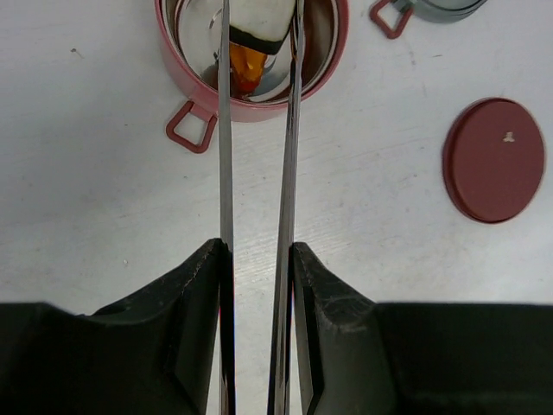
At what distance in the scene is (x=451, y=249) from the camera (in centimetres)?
38.9

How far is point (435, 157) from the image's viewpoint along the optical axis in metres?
0.37

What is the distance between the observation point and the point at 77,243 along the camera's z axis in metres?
0.29

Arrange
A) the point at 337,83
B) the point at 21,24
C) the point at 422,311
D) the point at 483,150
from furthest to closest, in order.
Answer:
the point at 483,150 > the point at 337,83 > the point at 21,24 > the point at 422,311

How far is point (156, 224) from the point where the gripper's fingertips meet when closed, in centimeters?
18.0

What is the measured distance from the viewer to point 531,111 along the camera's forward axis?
39.9cm

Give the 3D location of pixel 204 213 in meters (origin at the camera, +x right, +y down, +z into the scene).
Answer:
(-0.060, 0.003, 0.312)

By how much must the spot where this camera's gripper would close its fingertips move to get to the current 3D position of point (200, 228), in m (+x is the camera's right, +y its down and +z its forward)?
(-0.059, 0.000, 0.163)

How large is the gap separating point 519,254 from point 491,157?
13.6 cm

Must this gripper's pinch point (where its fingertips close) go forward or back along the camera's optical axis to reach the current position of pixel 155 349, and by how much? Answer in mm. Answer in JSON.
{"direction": "back", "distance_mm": 84}

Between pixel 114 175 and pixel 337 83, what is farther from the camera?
pixel 337 83

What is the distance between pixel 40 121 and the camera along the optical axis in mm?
270

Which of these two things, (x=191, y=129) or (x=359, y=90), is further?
(x=359, y=90)

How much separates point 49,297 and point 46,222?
0.06 metres

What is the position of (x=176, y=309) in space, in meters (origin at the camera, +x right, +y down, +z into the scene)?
(-0.022, 0.023, 0.080)

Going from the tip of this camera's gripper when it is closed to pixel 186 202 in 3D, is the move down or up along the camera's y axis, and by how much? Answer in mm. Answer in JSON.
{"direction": "up", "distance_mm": 24}

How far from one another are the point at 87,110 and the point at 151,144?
0.186 ft

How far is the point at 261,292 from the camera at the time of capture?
334mm

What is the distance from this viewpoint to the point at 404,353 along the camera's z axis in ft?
0.11

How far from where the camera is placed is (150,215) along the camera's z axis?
30.0 cm

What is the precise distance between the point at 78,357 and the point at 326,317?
0.138 ft

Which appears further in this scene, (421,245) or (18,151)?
(421,245)

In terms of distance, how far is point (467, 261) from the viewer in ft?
1.30

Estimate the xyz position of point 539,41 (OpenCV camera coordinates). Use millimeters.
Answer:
(314, -197, 392)

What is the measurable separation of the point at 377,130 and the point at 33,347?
0.35m

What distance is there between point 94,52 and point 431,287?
410 mm

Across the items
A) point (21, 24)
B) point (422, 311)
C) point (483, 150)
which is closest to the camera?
point (422, 311)
